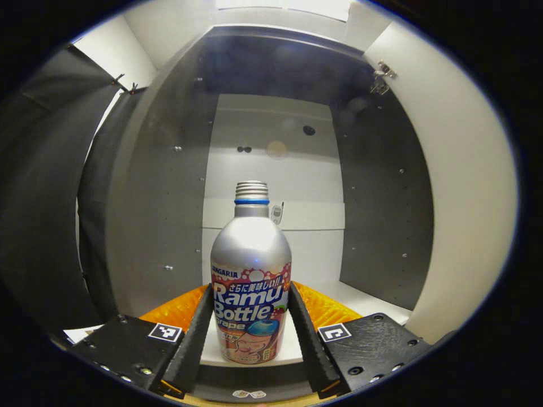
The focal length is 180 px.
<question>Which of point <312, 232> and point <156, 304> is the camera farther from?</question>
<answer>point <312, 232></answer>
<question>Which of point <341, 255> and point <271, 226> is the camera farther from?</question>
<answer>point <341, 255></answer>
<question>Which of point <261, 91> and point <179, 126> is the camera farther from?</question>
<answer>point <261, 91></answer>
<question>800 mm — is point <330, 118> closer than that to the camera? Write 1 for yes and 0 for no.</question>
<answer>1</answer>
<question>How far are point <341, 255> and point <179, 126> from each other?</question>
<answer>roughly 439 mm</answer>
